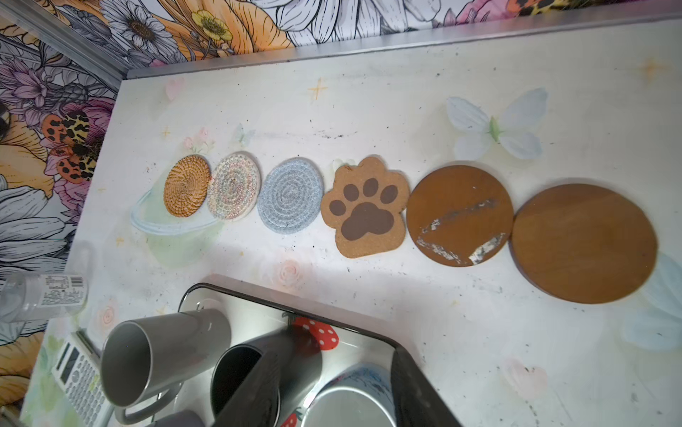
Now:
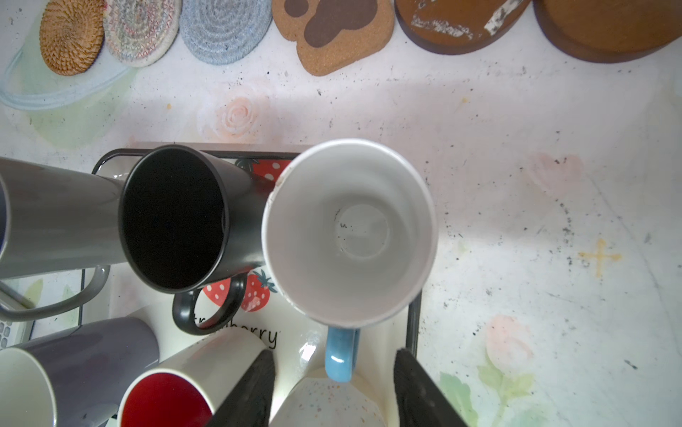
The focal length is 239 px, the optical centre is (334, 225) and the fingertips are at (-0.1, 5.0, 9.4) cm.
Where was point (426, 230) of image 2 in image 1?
out of view
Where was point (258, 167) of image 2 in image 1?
[299, 320]
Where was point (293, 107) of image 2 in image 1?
[328, 276]
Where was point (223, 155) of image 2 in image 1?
[275, 306]
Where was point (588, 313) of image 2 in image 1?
out of view
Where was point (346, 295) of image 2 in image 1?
out of view
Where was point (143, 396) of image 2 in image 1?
out of view
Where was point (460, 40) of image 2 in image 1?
[451, 262]
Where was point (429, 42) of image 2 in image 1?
[429, 257]
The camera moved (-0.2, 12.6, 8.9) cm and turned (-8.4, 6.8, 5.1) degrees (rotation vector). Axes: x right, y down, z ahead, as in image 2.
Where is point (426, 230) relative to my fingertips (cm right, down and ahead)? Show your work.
Same point in image 1: out of view, so can't triangulate
Estimated depth: about 10.9 cm
Right of the camera = (x - centre x) * depth / focal length = (426 - 334) * 10.9 / 239 = 4.2 cm
Down from the camera = (y - centre y) * depth / focal length = (230 - 225) * 10.9 / 239 = 0.2 cm
Offset = (right, down, depth) - fingertips = (4.2, 0.2, 10.9) - (-0.1, 5.0, 9.4) = (4.3, -4.8, 1.5) cm
If I closed now, would that point be between the fingertips? no
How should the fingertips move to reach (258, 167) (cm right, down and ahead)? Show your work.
Same point in image 1: (299, 320)
Lens distortion: small, but non-square pixels can throw off triangulation
Estimated depth: about 22.7 cm
Right of the camera: about -7.3 cm
Down from the camera: about -5.1 cm
Offset = (right, down, depth) - fingertips = (-7.3, -5.1, 22.7) - (-0.1, 5.0, 9.4) = (-7.2, -10.1, 13.3) cm
If I closed now, would that point be between the fingertips? no
